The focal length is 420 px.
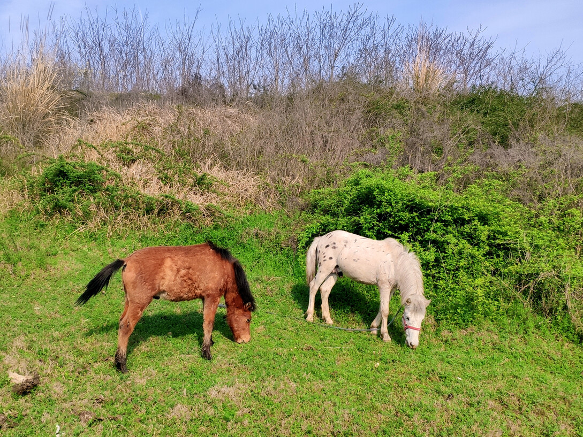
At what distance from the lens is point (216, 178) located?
421 inches

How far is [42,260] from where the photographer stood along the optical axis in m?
7.81

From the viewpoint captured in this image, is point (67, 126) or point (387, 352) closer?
point (387, 352)

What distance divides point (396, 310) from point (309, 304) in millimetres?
1482

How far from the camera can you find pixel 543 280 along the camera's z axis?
258 inches

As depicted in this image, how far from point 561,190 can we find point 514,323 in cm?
419

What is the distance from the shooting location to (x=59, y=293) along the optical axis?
704 cm

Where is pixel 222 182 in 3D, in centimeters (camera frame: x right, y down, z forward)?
(-178, -92, 1079)

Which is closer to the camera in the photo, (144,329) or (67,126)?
(144,329)

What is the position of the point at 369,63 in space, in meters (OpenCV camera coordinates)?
(3.06, -6.06, 16.29)

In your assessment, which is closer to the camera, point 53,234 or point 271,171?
point 53,234

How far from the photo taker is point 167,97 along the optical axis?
50.0 ft

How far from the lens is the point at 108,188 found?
9.51 meters

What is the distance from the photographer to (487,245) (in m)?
7.35

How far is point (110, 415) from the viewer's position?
4103 mm

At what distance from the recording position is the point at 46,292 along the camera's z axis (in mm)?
7024

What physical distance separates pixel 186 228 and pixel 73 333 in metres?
4.10

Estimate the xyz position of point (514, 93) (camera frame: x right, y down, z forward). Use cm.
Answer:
(715, -401, 1323)

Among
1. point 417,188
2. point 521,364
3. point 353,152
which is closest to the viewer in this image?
point 521,364

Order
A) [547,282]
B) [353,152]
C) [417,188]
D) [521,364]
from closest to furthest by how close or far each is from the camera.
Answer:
[521,364]
[547,282]
[417,188]
[353,152]

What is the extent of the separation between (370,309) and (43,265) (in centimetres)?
595

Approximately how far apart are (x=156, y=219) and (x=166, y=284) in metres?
4.82

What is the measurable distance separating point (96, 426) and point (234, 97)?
13.4m
